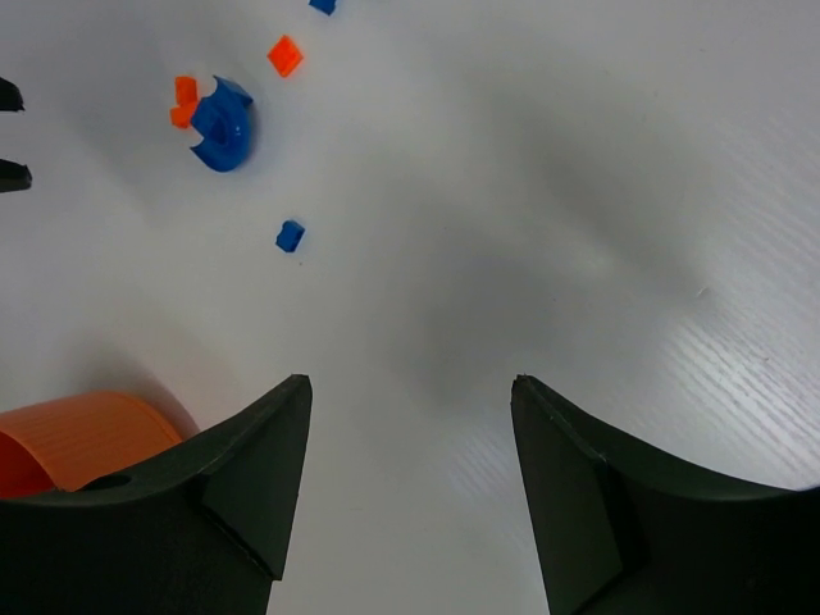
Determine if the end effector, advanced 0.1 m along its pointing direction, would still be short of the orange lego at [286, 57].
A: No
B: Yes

B

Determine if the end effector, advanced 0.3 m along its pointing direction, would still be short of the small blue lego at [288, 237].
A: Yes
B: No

B

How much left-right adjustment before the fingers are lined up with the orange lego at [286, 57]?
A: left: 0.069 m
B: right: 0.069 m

A

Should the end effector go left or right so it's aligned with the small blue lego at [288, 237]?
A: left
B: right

A

